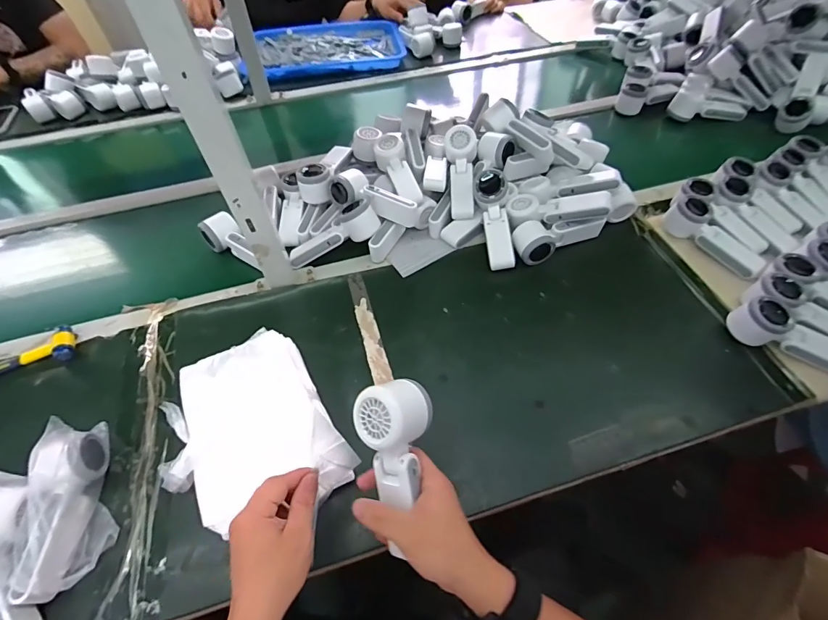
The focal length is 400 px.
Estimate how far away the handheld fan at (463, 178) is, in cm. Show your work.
Edge pixels: (461, 123), (460, 220)
Actual span: about 17.1 cm
Apparent span = sqrt((461 - 460)^2 + (220 - 123)^2) = 97 px
Distance from the camera = focal length * actual span / apparent span = 400 * 17.1 / 97 = 70.5 cm
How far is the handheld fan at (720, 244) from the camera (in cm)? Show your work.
Edge pixels: (670, 208), (766, 265)
Actual span: about 18.6 cm
Apparent span = sqrt((766 - 670)^2 + (265 - 208)^2) = 112 px
Distance from the camera = focal length * actual span / apparent span = 400 * 18.6 / 112 = 66.4 cm
